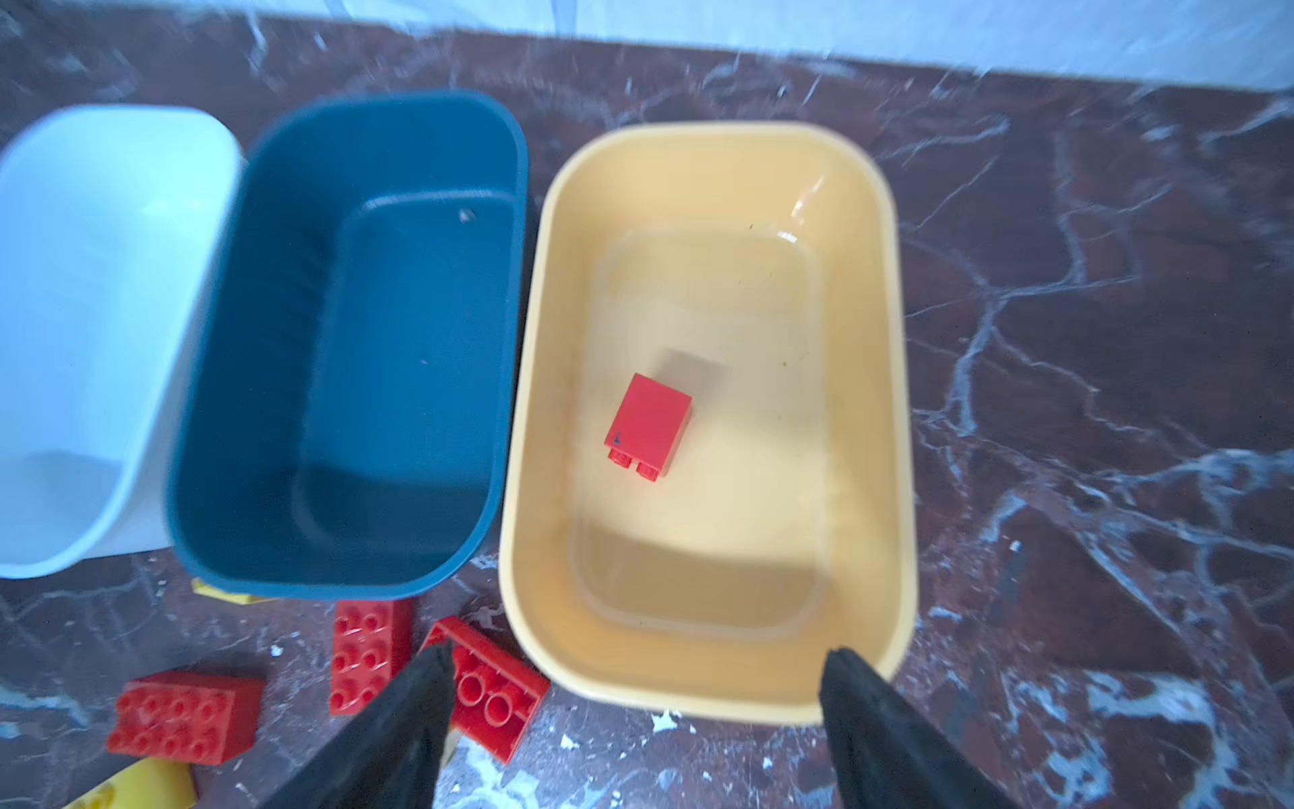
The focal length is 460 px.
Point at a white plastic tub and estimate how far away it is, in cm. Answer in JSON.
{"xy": [106, 281], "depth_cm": 31.6}
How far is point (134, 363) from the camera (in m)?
0.308
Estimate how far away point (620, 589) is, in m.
0.241
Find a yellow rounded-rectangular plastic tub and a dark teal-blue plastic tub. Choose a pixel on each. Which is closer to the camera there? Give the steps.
Yellow rounded-rectangular plastic tub: at (901, 419), depth ≈ 18.4 cm
Dark teal-blue plastic tub: at (210, 392), depth ≈ 23.0 cm
Comparison: 18.4 < 23.0
Answer: yellow rounded-rectangular plastic tub
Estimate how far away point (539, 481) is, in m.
0.216
